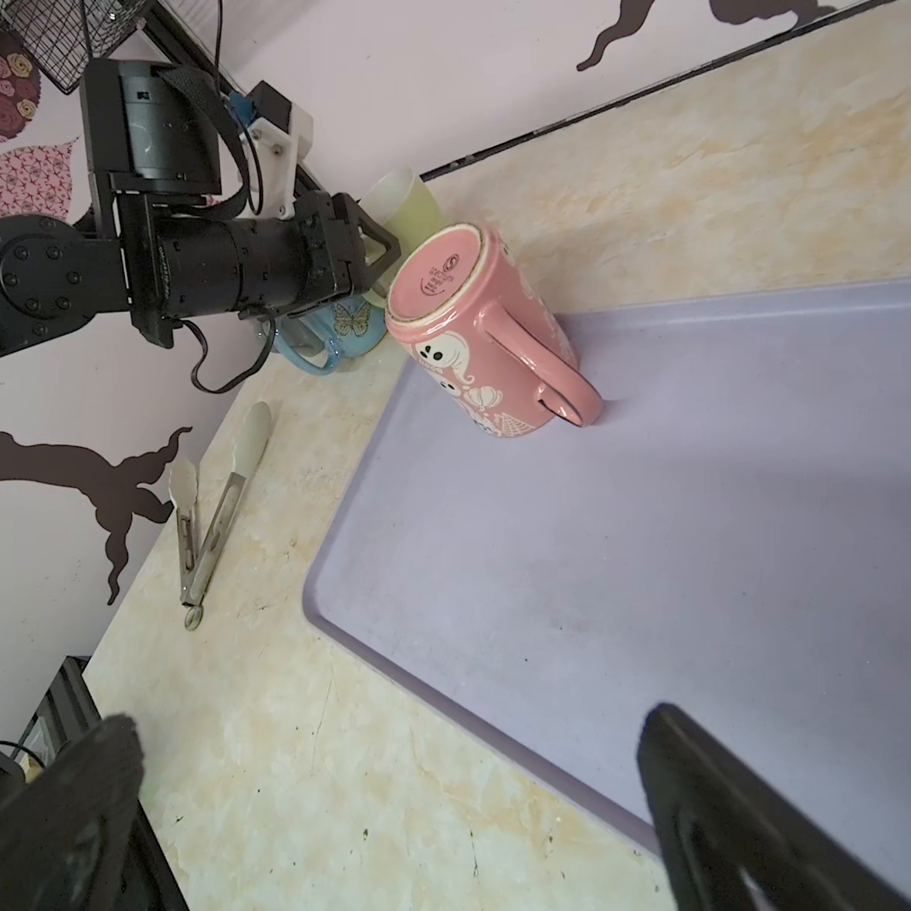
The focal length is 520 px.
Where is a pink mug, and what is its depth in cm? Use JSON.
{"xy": [477, 344], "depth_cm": 31.1}
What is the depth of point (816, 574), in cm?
22.8
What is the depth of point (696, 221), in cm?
36.9
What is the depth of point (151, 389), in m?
0.760
